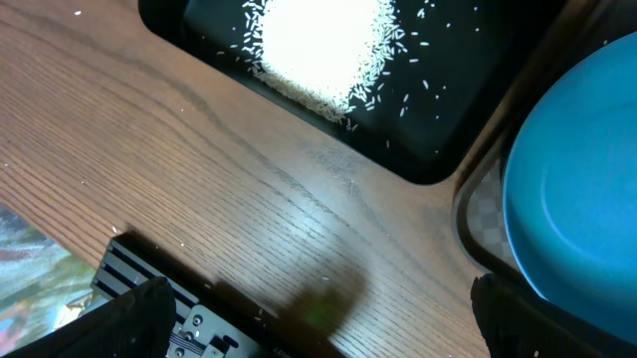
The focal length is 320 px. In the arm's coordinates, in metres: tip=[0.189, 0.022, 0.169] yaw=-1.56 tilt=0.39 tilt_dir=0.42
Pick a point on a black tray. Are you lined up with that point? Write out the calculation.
Black tray: at (472, 60)
Going straight down, the gripper lands at: (355, 199)
Gap right in the image ≈ 0.086 m
Gap up in the image ≈ 0.111 m
Image right, in the arm's axes = (cos(yaw), sin(yaw)) = (cos(-1.56), sin(-1.56)) = (0.011, -1.000)
Image up, in the arm's axes = (-sin(yaw), cos(yaw)) = (1.000, 0.011)
Move = gap right · image right + gap up · image up = 0.086 · (0.011, -1.000) + 0.111 · (1.000, 0.011) = (0.112, -0.085) m
Goal = tip + move = (0.189, 0.022) + (0.112, -0.085) = (0.301, -0.063) m
Length of the move = √(0.112² + (-0.085)²) = 0.141 m
Lined up (within 0.02 m)? 0.141 ≥ 0.02, so no
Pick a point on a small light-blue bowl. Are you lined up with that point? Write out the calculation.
Small light-blue bowl: at (569, 204)
Going straight down, the gripper lands at: (355, 199)
Gap right in the image ≈ 0.161 m
Gap up in the image ≈ 0.004 m
Image right, in the arm's axes = (cos(yaw), sin(yaw)) = (cos(-1.56), sin(-1.56)) = (0.011, -1.000)
Image up, in the arm's axes = (-sin(yaw), cos(yaw)) = (1.000, 0.011)
Move = gap right · image right + gap up · image up = 0.161 · (0.011, -1.000) + 0.004 · (1.000, 0.011) = (0.006, -0.161) m
Goal = tip + move = (0.189, 0.022) + (0.006, -0.161) = (0.195, -0.139) m
Length of the move = √(0.006² + (-0.161)²) = 0.161 m
Lined up (within 0.02 m)? 0.161 ≥ 0.02, so no
